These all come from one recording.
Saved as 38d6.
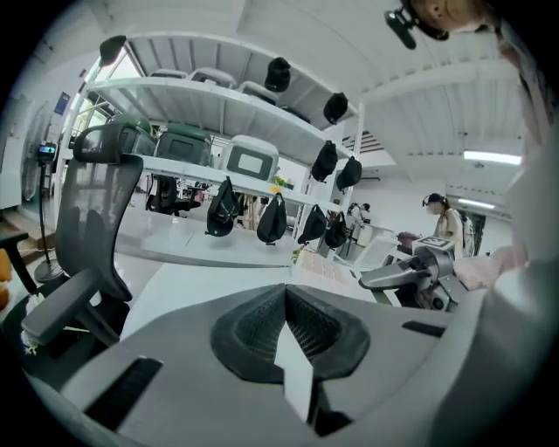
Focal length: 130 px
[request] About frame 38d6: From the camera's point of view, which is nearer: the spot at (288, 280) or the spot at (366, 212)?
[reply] The spot at (288, 280).
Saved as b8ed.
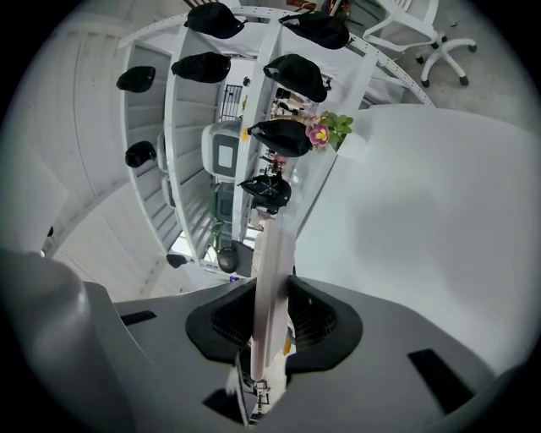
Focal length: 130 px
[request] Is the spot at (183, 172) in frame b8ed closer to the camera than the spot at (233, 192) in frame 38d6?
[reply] Nope.
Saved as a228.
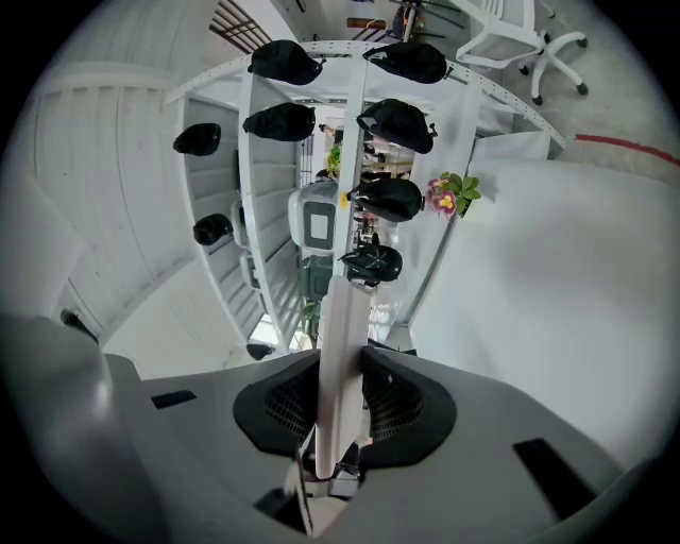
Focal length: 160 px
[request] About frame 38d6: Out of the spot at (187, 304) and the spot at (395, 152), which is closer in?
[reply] The spot at (187, 304).
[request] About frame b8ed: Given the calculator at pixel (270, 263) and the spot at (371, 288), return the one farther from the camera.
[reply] The spot at (371, 288).
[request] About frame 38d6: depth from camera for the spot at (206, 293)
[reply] 12.7 in.
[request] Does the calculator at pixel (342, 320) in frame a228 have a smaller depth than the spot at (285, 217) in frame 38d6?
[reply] Yep.
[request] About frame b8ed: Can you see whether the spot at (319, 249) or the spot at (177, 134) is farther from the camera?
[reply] The spot at (177, 134).
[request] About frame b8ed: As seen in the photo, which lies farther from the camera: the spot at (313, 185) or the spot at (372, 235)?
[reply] The spot at (313, 185).
